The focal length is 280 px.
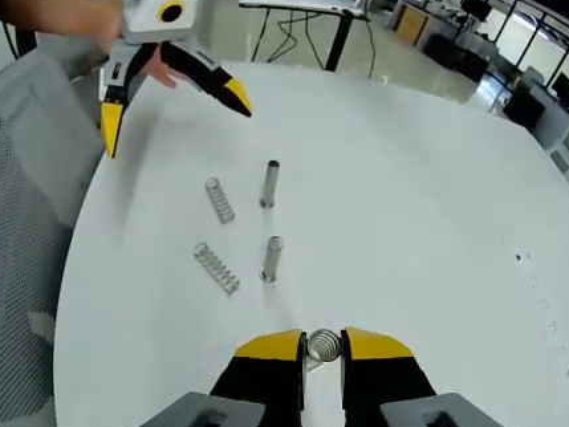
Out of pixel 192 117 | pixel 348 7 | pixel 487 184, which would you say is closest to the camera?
pixel 192 117

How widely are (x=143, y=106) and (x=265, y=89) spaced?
215 mm

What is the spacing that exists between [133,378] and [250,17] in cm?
376.1

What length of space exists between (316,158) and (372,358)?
0.32 m

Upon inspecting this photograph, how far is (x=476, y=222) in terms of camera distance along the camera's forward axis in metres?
0.35

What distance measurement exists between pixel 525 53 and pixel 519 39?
32.1 cm

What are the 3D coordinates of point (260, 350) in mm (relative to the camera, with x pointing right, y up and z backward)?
(-9, -47, -88)

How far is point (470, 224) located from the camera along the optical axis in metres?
0.34

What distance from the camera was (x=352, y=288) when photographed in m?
0.26

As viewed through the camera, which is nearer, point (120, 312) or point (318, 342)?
point (318, 342)

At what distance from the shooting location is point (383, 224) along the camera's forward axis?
316mm

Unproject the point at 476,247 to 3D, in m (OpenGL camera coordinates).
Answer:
(0.261, -0.048, -0.318)

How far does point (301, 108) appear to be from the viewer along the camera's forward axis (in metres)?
0.45

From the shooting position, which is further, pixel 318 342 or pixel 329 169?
pixel 329 169

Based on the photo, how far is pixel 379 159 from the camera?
0.39 m

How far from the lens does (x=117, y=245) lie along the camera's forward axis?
242 millimetres

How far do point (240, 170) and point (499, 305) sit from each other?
1.208 ft

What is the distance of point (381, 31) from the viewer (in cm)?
384.2

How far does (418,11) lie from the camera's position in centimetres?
340.9

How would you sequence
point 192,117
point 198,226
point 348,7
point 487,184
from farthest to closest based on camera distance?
point 348,7
point 487,184
point 192,117
point 198,226

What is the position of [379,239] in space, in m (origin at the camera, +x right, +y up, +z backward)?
(0.106, -0.029, -0.301)

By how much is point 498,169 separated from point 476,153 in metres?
0.06

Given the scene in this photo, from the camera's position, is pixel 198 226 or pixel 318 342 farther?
pixel 198 226
